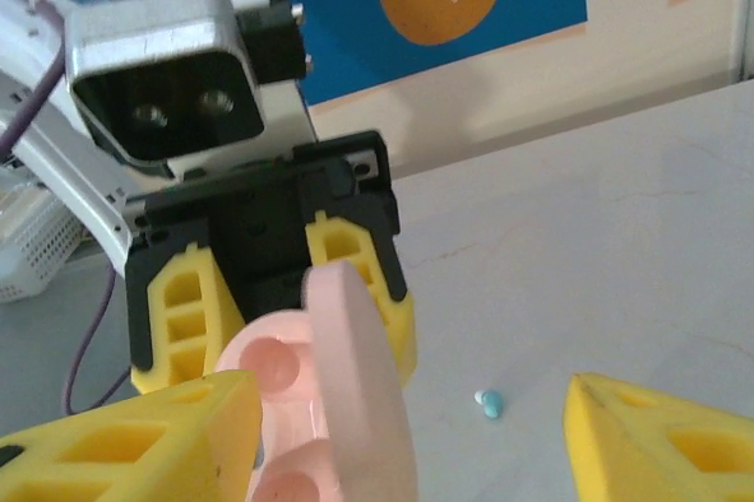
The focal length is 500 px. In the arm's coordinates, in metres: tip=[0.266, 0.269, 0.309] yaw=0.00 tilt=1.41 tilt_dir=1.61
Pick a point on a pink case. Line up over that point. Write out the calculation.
Pink case: at (336, 436)
Going straight down, the gripper lands: below the picture
Offset right in the picture ≈ -0.013 m
Offset up in the picture ≈ -0.009 m, ignoring height (the point only appears above the landing spot because of the viewpoint)
Picture right, in the arm's axes = (cos(yaw), sin(yaw)) = (cos(0.00), sin(0.00)) = (1.000, 0.000)
Picture up, in the arm's axes = (-sin(yaw), cos(yaw)) = (0.000, 1.000)
Move = offset right × picture right + offset up × picture up = -0.013 × (1.000, 0.000) + (-0.009) × (0.000, 1.000) = (-0.013, -0.009) m
Target = tip + move = (0.266, 0.269) + (-0.013, -0.009) = (0.253, 0.260) m
Length of the move = √((-0.013)² + (-0.009)²) = 0.016 m
Lined up before the move (within 0.02 m)? 0.016 < 0.02, so yes
